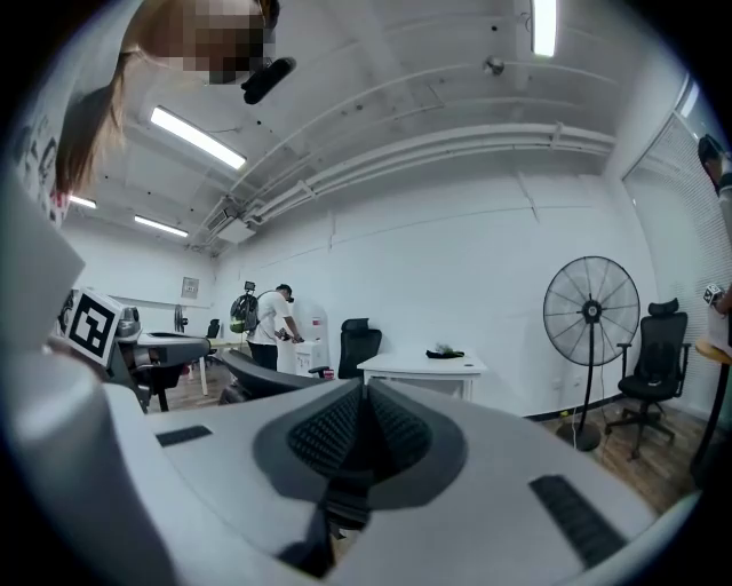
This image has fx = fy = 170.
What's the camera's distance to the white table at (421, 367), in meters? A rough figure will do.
1.12 meters
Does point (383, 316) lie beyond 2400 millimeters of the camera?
No
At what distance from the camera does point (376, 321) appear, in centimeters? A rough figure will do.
186 centimeters
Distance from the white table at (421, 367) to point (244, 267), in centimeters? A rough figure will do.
387 centimeters
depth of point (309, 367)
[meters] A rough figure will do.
1.81 meters
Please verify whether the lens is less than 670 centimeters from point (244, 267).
Yes
